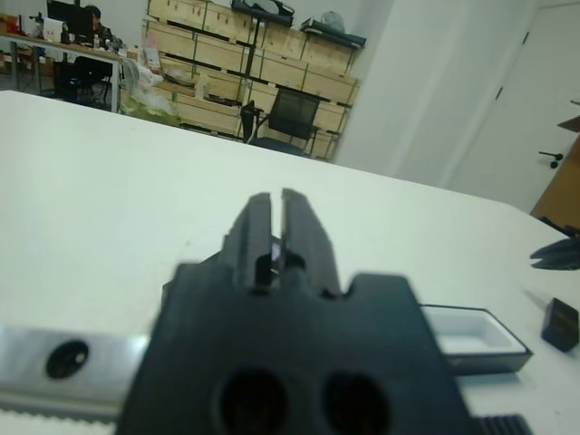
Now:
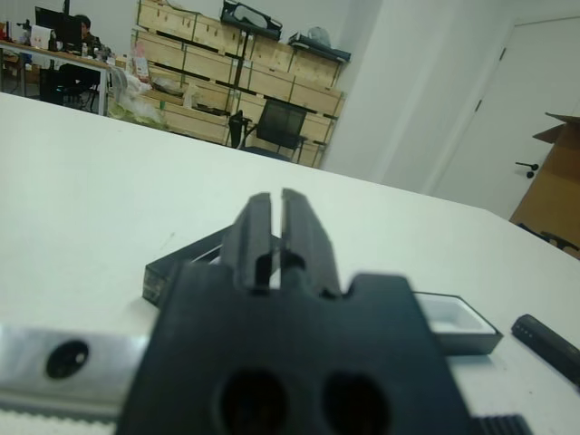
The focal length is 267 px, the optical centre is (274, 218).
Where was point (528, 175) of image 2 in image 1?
[552, 165]
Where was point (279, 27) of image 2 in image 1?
[291, 13]
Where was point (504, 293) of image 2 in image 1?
[530, 300]
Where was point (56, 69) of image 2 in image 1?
[69, 62]
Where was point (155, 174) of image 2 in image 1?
[166, 174]
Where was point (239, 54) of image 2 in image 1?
[251, 42]
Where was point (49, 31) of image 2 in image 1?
[61, 23]
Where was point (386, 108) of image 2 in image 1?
[403, 95]
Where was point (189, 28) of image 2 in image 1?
[200, 16]
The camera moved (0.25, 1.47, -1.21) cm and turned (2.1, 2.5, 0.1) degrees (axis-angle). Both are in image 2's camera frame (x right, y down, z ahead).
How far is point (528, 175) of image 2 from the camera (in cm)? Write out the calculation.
In image 1: (552, 165)
Lens distortion: too large to triangulate
Depth ≈ 206.4 cm
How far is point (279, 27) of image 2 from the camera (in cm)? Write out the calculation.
In image 1: (291, 13)
Lens distortion: small
With the camera's turn undone = (291, 13) rotated by (-2.1, -2.5, -0.1) degrees = (279, 28)
Disparity in y = 28 - 27 = 1 px, too small to triangulate
Depth ≈ 274.0 cm
